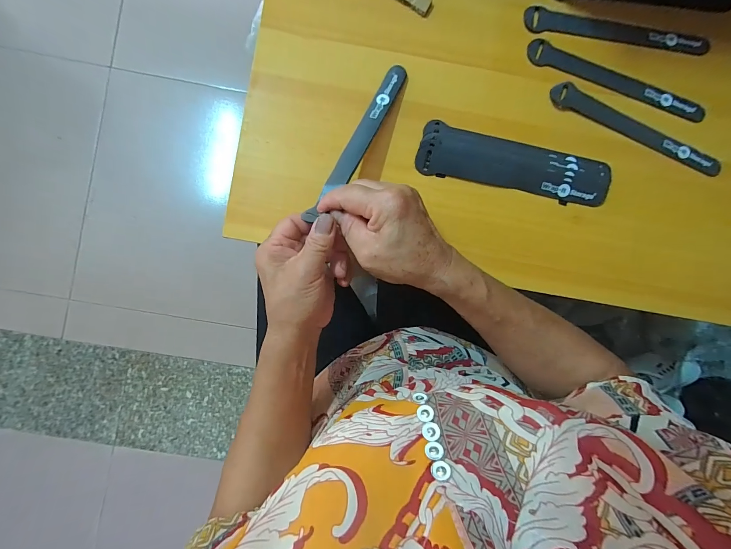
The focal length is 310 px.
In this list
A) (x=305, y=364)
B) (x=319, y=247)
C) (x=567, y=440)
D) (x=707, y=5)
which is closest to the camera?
(x=567, y=440)

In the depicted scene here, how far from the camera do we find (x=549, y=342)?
0.27 meters

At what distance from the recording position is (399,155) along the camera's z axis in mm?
325

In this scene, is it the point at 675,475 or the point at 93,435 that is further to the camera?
the point at 93,435

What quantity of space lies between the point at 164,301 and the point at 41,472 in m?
0.83

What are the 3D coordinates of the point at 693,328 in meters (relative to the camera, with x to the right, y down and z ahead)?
(0.763, 0.126, 0.729)

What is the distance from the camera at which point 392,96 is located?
1.025 feet

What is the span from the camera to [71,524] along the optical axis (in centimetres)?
106.3

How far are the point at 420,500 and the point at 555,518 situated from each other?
0.233 feet

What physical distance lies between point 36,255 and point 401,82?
136.4 centimetres

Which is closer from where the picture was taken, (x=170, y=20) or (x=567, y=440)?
(x=567, y=440)

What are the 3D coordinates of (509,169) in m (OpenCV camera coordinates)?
(0.148, -0.109, 0.323)

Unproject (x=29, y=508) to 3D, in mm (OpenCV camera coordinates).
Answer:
(-1074, 747, 1003)

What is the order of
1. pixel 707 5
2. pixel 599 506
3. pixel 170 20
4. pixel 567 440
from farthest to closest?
pixel 170 20
pixel 707 5
pixel 567 440
pixel 599 506

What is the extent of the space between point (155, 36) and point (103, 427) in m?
1.02

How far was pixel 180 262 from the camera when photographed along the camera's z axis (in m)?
0.82

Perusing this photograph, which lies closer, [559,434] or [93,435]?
[559,434]

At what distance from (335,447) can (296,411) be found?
85mm

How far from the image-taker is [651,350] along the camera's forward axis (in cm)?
76.5

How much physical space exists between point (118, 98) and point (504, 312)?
0.99m

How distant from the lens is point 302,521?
0.610 ft

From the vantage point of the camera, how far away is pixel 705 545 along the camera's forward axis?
0.491 ft

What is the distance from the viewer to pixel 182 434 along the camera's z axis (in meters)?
0.82
